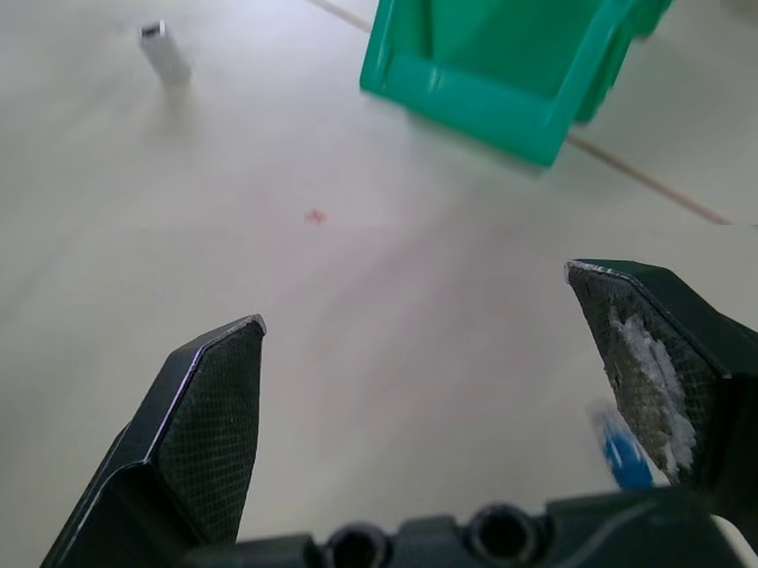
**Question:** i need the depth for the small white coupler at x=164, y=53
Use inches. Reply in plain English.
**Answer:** In this image, the depth of the small white coupler at x=164, y=53 is roughly 12.1 in.

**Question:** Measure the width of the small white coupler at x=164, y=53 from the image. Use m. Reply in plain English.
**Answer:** The span of the small white coupler at x=164, y=53 from edge to edge is 0.021 m.

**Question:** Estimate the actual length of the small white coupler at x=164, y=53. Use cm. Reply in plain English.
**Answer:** Measured along its longest side, the small white coupler at x=164, y=53 is about 4.7 cm.

